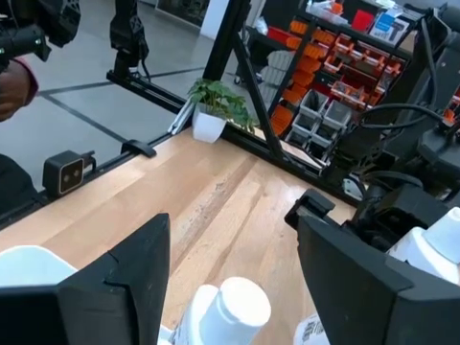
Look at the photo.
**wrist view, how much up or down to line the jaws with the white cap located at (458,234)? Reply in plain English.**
Nudge it 0.056 metres down.

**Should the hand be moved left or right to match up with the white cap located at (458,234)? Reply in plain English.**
Right, that's it.

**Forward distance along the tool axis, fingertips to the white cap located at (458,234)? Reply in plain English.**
I'd say 0.089 metres.

